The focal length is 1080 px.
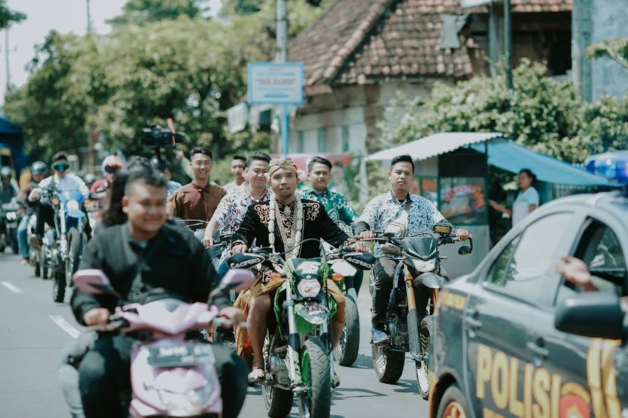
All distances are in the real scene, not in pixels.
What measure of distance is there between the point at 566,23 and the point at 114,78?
1919 cm

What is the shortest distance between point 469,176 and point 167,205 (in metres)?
11.5

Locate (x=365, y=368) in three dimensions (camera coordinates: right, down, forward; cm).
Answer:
(47, 146, 984)

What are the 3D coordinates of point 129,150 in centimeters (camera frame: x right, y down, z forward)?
(-699, -221, 4078)

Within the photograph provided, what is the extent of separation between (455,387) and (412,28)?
21.8 metres

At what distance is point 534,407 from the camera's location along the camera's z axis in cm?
435

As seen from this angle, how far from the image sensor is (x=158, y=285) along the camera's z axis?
5059 millimetres

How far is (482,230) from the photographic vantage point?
1675 cm

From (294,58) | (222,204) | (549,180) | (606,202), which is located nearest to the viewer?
(606,202)

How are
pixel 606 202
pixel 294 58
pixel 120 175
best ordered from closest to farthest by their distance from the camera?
1. pixel 606 202
2. pixel 120 175
3. pixel 294 58

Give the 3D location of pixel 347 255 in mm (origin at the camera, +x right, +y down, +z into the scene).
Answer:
(216, 302, 7016)

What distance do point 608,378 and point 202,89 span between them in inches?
1436

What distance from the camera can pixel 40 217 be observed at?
52.7 ft

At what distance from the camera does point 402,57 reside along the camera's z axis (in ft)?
83.0

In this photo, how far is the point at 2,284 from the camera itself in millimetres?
17859

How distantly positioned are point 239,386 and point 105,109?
3540cm

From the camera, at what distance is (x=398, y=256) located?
849 cm

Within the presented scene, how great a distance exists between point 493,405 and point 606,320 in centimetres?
128

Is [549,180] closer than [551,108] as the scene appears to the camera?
Yes

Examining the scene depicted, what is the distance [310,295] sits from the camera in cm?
675

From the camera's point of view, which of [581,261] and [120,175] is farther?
[120,175]

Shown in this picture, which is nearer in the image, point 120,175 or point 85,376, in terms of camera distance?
point 85,376

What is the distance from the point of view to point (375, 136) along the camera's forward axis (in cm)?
2542
